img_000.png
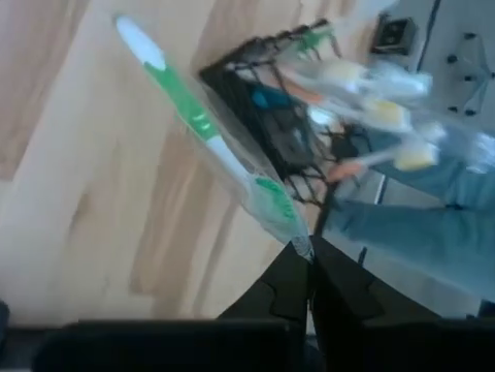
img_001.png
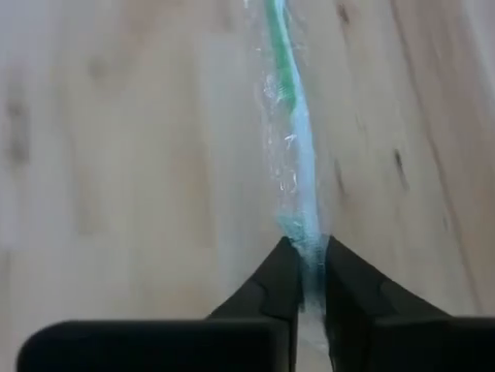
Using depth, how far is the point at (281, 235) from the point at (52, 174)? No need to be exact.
About 4 in
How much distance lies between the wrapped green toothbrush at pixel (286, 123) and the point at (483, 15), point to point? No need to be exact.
About 4 in
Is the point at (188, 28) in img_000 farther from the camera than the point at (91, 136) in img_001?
Yes
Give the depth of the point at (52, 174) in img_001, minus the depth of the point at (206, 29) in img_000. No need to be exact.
-7 in
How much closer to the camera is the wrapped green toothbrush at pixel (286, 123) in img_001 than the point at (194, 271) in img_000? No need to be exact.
8 in
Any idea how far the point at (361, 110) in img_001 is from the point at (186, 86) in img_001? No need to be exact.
About 3 in
